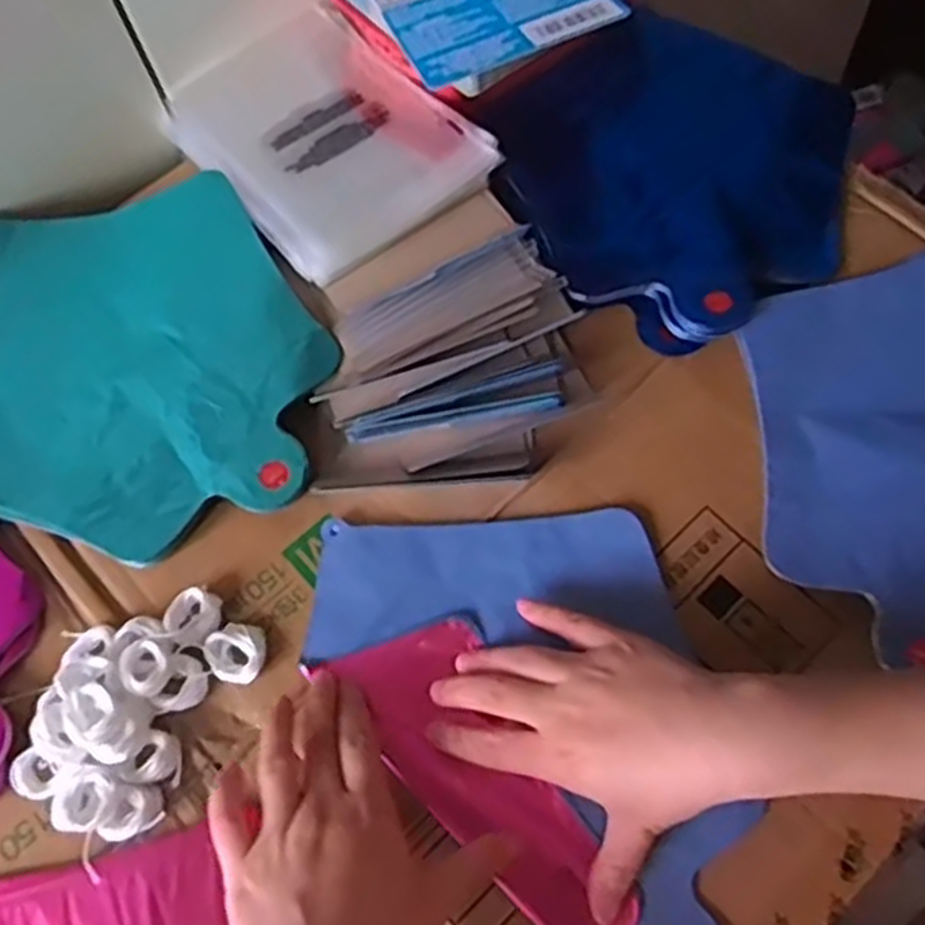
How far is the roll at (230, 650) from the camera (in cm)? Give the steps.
Opposite edges: (200, 648), (267, 648)
Real size ~ 3.3 cm
Size in the image = 267 - 200 = 67 px
Focal length ~ 920 px
Depth = focal length * real size / size in the image = 920 * 3.3 / 67 = 45.3 cm
